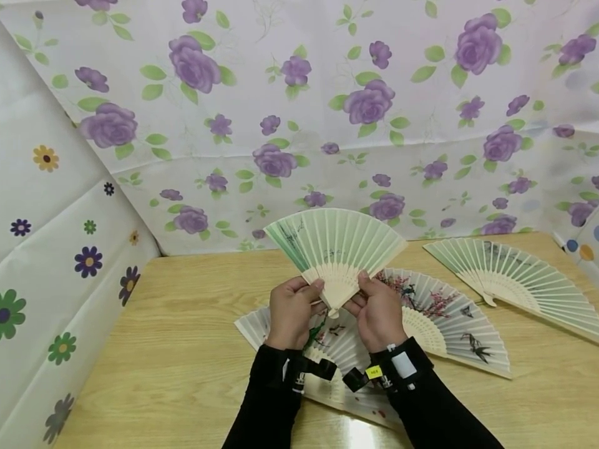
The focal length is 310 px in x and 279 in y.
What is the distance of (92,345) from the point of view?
58.1 centimetres

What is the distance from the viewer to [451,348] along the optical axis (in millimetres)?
526

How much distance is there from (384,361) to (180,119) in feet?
1.824

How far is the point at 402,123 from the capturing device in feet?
1.800

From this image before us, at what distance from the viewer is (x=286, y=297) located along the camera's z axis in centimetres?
48.2

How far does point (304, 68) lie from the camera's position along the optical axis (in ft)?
1.602

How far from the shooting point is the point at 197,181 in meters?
0.657

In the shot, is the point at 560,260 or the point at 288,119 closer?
the point at 288,119

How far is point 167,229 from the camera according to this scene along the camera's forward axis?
73.3 centimetres

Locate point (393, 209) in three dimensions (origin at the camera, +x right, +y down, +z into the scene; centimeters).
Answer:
(21.8, -3.9, 69.2)

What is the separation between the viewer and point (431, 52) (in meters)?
0.465

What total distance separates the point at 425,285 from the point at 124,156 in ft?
2.144

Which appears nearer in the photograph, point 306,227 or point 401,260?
point 306,227

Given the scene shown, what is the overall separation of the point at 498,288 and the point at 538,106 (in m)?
0.399

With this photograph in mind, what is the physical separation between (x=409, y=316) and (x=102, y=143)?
657 mm

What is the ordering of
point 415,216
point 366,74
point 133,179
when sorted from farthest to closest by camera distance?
point 415,216, point 133,179, point 366,74

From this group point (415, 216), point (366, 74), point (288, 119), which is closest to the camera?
point (366, 74)

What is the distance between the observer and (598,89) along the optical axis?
0.489 metres

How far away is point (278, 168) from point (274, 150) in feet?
0.141

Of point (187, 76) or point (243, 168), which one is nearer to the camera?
point (187, 76)

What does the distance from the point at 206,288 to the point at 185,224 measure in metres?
0.172

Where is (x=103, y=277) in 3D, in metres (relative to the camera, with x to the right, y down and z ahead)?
(-0.364, 0.109, 0.602)

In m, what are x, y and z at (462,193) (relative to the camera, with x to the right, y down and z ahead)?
(0.361, -0.076, 0.653)
